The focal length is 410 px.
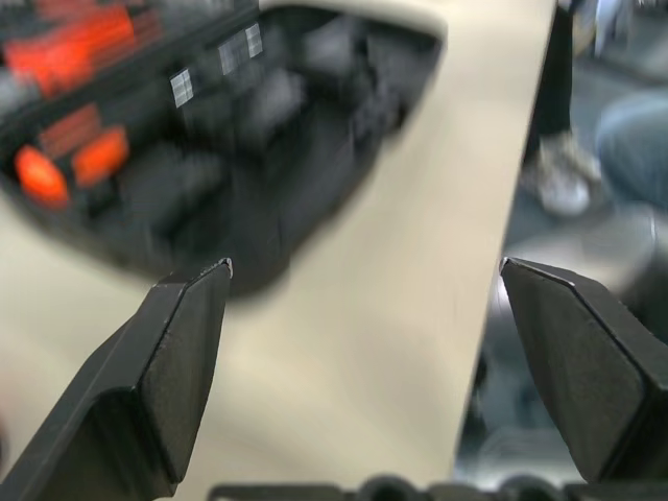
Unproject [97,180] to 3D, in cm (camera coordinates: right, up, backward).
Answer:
(-9.7, 3.0, -17.0)

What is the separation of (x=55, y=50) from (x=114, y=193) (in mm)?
121

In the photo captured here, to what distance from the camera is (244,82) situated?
0.721ft

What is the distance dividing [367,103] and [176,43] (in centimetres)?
11.9

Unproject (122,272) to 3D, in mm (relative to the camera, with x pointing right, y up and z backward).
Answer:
(-82, -8, -162)

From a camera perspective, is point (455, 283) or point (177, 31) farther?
point (177, 31)

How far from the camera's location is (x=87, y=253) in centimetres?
16.6

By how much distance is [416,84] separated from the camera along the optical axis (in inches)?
8.74

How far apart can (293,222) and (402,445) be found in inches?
3.48

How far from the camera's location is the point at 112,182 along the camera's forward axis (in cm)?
17.0

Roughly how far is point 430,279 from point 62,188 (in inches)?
6.03

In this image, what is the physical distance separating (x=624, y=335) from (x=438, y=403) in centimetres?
8.2

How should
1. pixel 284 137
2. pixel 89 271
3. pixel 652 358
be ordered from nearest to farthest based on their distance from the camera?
pixel 652 358
pixel 89 271
pixel 284 137

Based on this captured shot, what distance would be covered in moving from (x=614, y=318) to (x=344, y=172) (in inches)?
5.32

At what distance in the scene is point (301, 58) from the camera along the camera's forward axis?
0.245m

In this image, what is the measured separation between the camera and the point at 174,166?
0.180 m

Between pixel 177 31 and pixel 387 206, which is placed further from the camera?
pixel 177 31

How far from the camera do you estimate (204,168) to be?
178mm

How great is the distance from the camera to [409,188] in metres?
0.204

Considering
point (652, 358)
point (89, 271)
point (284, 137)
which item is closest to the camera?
point (652, 358)

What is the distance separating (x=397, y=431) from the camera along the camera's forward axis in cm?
13.1

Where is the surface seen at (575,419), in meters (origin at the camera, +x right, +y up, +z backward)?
(0.044, -0.030, -0.073)

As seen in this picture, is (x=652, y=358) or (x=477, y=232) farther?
(x=477, y=232)
